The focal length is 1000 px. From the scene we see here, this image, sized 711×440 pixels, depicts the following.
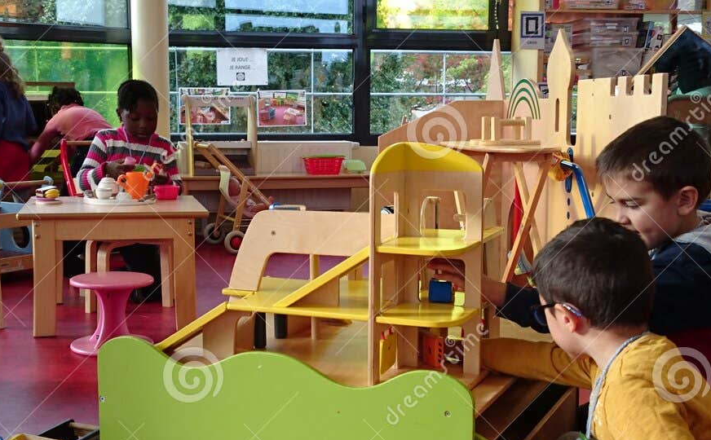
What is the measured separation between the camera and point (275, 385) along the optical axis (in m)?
2.33

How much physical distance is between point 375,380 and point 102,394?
732 millimetres

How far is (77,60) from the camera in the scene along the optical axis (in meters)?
7.44

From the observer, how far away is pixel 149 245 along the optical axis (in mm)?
5606

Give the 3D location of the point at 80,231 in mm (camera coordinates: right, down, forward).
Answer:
(-1207, 48, 4322)

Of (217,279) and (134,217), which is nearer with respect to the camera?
(134,217)

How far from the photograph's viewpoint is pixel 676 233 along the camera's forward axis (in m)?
2.51

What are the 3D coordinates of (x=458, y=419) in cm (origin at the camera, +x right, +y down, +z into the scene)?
(22, 44, 216)

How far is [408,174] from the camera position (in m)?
2.55

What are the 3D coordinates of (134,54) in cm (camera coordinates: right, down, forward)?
(-167, -125, 753)

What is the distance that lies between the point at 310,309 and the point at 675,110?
11.8 ft

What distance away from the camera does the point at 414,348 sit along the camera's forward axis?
8.49ft

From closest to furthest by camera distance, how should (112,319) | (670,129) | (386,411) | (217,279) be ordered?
1. (386,411)
2. (670,129)
3. (112,319)
4. (217,279)

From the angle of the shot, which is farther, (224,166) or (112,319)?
(224,166)

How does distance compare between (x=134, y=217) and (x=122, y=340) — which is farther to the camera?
(x=134, y=217)

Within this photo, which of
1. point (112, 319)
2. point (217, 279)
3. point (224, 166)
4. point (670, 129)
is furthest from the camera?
point (224, 166)

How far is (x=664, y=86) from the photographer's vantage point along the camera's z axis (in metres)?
3.84

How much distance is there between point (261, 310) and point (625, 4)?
542 cm

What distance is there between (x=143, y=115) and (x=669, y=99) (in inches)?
110

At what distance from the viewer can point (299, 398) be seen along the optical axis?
2.31 meters

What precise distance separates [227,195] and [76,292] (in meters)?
1.94

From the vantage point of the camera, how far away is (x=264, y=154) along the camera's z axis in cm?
793

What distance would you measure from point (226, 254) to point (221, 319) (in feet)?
14.6
